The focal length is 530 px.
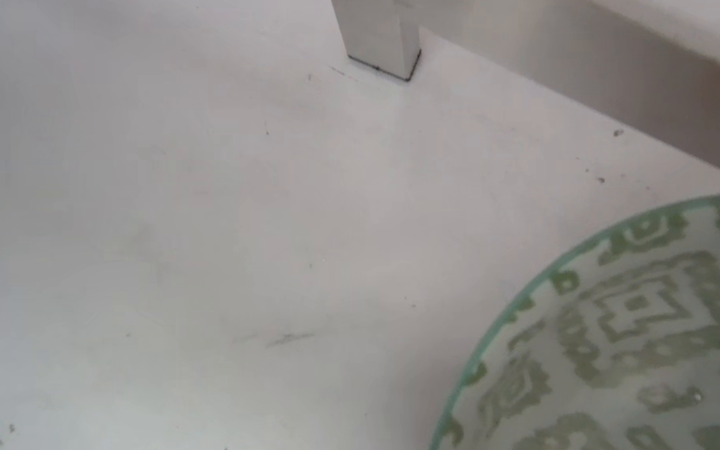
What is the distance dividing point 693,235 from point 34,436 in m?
0.171

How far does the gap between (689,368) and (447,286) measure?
0.211 feet

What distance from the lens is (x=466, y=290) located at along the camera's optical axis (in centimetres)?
14.5

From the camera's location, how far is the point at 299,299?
151mm

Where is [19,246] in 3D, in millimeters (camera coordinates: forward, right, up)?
(166, -96, -6)

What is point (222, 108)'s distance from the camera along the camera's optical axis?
164 mm

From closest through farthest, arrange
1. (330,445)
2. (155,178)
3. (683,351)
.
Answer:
(683,351), (330,445), (155,178)

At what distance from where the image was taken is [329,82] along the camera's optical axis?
0.528 feet

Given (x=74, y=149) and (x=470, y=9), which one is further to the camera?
(x=74, y=149)

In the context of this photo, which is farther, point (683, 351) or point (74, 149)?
point (74, 149)

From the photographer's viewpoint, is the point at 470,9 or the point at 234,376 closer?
the point at 470,9

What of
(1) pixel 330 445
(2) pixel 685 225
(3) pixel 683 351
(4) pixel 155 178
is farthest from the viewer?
(4) pixel 155 178

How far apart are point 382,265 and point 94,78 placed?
0.101 m

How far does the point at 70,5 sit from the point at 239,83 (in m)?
0.058

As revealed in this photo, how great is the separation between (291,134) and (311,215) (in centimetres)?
2.3

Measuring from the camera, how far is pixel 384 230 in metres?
0.151

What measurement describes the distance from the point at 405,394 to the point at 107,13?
139 mm

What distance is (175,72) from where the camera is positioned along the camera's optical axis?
0.168 meters

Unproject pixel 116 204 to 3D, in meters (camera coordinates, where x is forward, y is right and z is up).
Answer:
(0.164, -0.069, 0.005)

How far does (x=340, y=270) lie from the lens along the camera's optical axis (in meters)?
0.151

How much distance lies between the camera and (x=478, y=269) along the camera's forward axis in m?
0.145

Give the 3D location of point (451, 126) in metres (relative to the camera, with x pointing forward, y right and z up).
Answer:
(0.153, 0.027, 0.027)

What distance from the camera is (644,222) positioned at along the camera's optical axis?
0.285 ft
